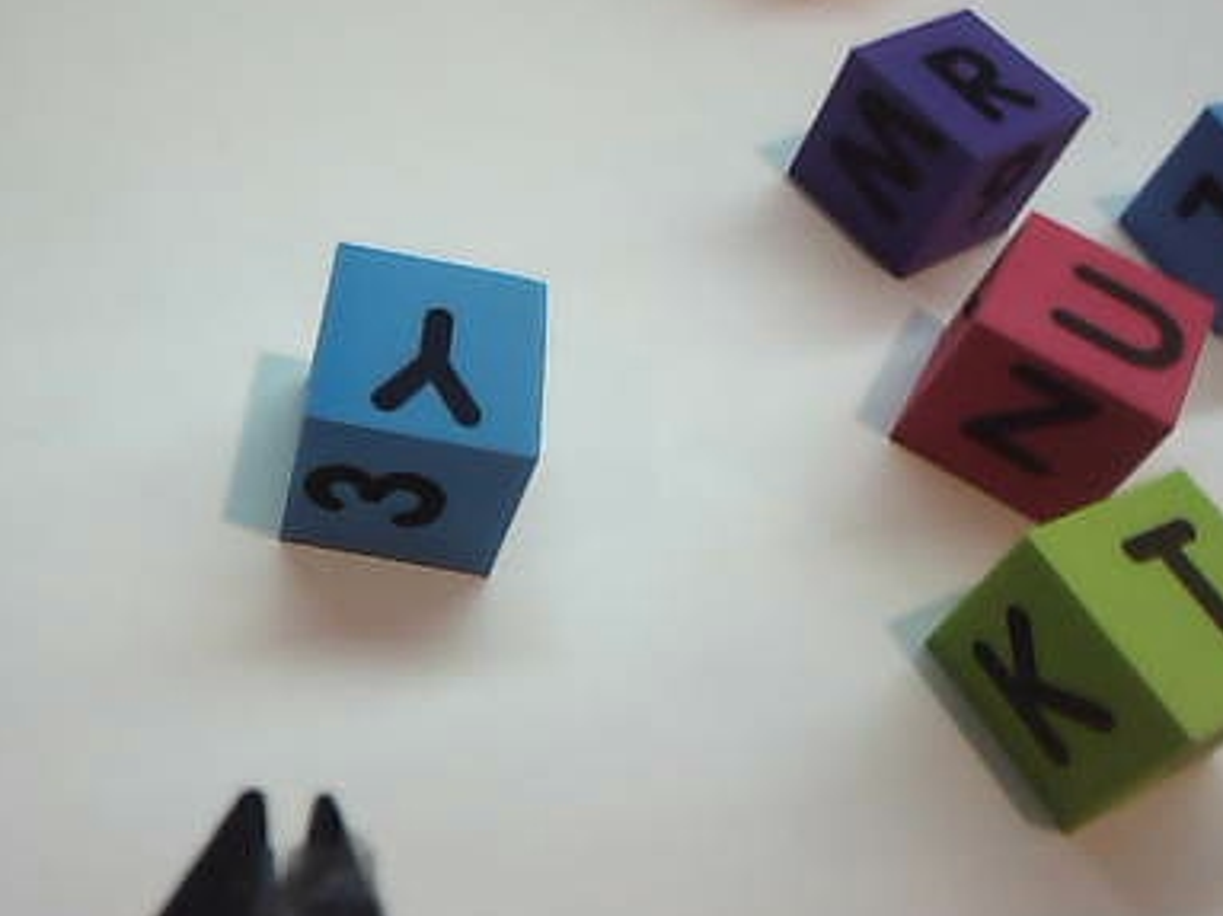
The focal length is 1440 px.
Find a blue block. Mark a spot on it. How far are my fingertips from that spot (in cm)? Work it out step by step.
Where the fingertips would meet: pixel (281, 852), depth ~ 9.5 cm
Blue block: pixel (413, 467), depth ~ 30.6 cm
Ahead = object depth - fingertip depth = 30.6 - 9.5 = 21.1 cm
Right of the fingertips ~ 0.7 cm
Down from the fingertips ~ 0.4 cm
Distance = sqrt(ahead**2 + right**2 + down**2) = sqrt(21.1**2 + 0.7**2 + 0.4**2) = 21.1 cm
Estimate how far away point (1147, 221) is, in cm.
45.4
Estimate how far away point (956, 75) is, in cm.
41.7
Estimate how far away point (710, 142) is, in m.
0.456
